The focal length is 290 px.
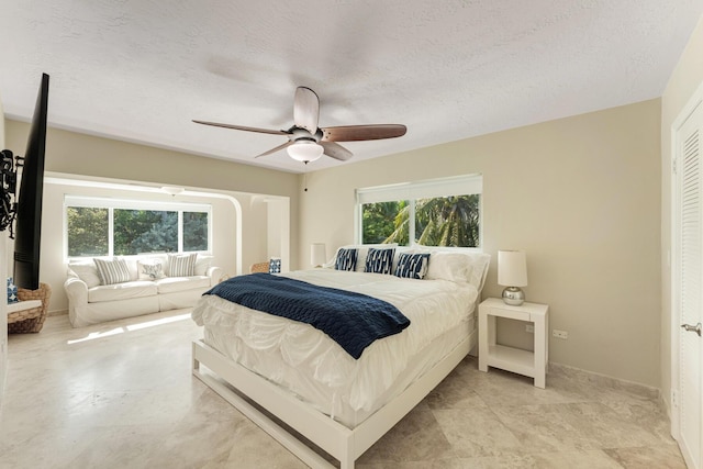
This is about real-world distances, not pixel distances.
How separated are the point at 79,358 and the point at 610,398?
4904 mm

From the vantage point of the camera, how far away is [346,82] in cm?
211

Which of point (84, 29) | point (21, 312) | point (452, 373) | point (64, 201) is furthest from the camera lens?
point (64, 201)

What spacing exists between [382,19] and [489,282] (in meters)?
2.70

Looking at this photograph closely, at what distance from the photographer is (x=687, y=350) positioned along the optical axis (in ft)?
5.41

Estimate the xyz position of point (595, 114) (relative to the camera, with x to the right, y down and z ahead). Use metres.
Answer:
(2.18, -1.07, 2.59)

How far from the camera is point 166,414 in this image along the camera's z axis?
6.89ft

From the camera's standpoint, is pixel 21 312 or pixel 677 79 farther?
pixel 21 312

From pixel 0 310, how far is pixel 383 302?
2.97m

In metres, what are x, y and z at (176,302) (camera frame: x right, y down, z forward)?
(-3.00, 1.16, 4.97)

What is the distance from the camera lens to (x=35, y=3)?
4.59 ft

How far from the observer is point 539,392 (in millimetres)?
2387

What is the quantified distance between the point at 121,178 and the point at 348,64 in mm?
3035

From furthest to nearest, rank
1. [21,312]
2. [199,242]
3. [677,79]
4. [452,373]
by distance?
1. [199,242]
2. [21,312]
3. [452,373]
4. [677,79]

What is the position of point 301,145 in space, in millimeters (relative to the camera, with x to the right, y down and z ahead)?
(-371, -660, 2154)

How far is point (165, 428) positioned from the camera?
195 cm

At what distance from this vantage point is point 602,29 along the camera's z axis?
1564mm

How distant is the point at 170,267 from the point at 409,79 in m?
5.33

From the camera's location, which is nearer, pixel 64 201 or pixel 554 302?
pixel 554 302

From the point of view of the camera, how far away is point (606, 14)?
146 centimetres

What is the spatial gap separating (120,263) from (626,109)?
6740 mm

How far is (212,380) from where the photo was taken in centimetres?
253

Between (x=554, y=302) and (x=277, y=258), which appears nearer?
(x=554, y=302)
